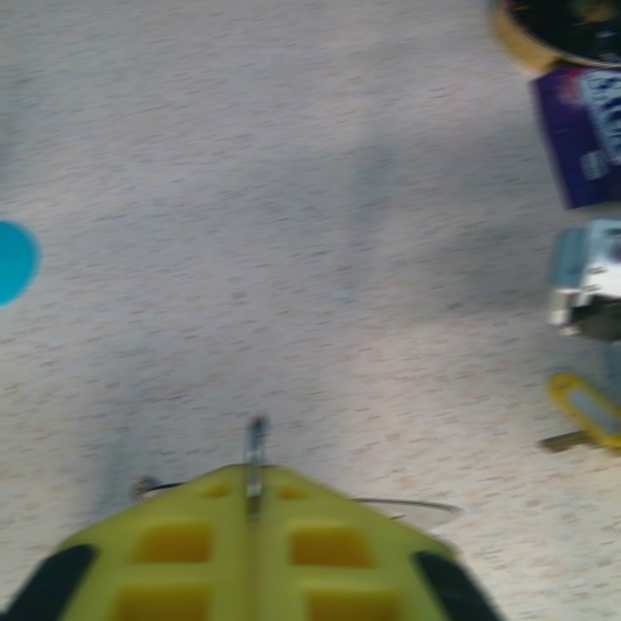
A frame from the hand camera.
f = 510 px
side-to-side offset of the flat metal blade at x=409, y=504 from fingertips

Right by 8.1 cm.

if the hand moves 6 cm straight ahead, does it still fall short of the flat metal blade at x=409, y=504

Yes.

